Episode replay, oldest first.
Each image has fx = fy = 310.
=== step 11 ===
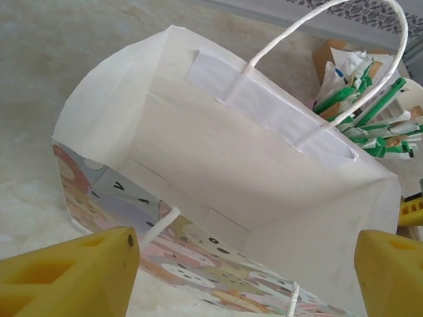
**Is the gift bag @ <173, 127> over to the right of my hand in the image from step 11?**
No

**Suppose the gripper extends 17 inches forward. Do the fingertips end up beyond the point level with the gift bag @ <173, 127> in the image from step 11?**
Yes

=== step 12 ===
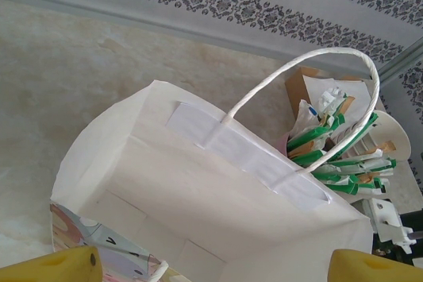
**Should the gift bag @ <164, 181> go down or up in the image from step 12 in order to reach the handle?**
Up

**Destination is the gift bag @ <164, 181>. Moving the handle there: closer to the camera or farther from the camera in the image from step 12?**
Farther

